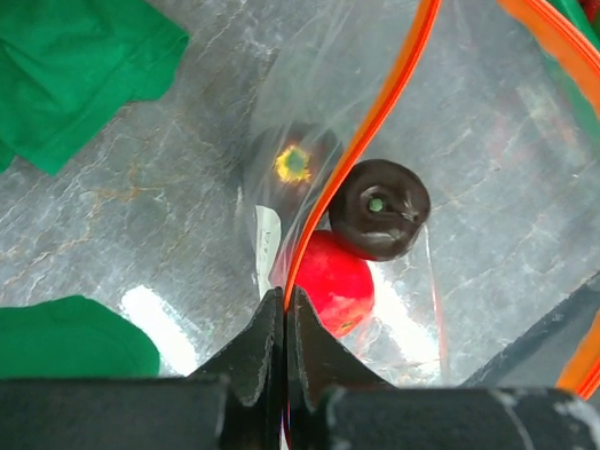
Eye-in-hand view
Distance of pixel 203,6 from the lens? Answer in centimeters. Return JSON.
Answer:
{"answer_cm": 35.4}
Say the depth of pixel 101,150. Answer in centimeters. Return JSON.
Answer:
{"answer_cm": 34.1}
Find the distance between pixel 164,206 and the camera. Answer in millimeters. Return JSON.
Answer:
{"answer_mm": 350}
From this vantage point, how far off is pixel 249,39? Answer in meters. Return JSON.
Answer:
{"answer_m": 0.361}
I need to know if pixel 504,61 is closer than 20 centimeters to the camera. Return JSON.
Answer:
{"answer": false}
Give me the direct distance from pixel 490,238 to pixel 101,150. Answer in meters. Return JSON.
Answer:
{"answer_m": 0.332}
